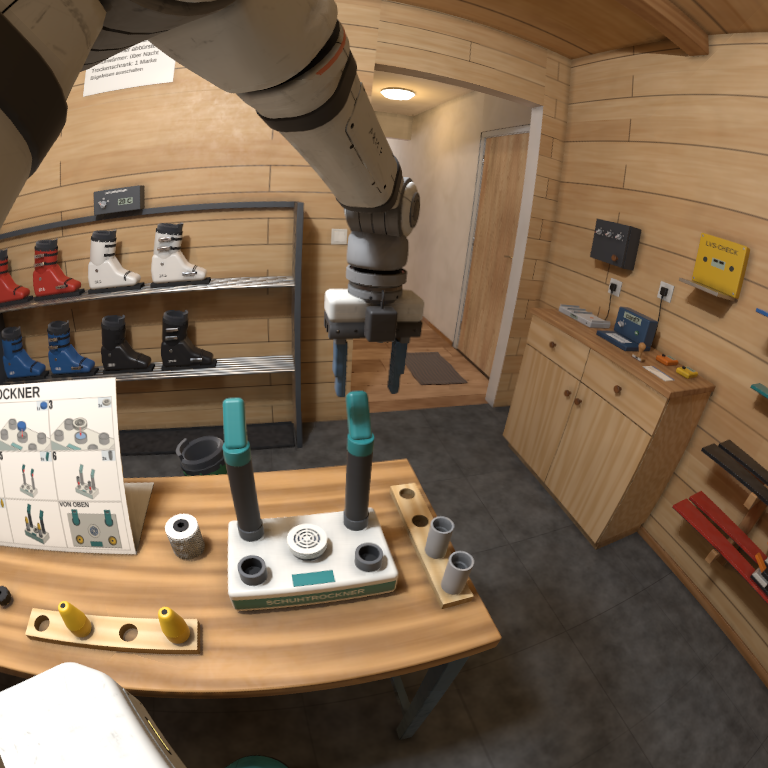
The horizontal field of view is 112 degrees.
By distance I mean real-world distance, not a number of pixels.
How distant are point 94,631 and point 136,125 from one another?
6.699ft

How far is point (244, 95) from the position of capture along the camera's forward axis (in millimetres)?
167

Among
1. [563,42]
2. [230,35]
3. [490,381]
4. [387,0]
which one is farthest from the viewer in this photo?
[490,381]

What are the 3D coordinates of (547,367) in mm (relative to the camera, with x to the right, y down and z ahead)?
(823, -83, 1860)

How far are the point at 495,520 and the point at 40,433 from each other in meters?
1.793

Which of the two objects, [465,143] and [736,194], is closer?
[736,194]

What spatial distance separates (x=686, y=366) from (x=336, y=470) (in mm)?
1521

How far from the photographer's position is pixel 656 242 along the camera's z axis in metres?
1.493

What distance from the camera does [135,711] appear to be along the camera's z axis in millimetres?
227

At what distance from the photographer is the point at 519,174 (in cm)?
250.4

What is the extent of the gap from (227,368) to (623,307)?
1.977 meters

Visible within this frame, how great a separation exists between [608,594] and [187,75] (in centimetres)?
307.2

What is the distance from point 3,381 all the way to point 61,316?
561 mm

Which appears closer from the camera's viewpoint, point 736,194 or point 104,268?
point 736,194

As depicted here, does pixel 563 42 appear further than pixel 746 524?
Yes

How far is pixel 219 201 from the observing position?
167.1cm

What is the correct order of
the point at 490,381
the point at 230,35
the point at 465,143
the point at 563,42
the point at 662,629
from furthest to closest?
the point at 465,143 > the point at 490,381 > the point at 563,42 > the point at 662,629 > the point at 230,35

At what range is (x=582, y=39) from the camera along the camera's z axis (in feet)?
4.498

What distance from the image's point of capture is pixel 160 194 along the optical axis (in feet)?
5.115

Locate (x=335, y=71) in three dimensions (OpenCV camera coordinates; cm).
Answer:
(-2.7, -17.1, 16.6)

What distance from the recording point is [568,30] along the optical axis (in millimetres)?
1321

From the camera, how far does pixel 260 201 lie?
171.3cm

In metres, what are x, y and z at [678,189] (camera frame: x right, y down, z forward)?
(1.361, -0.899, 1.298)
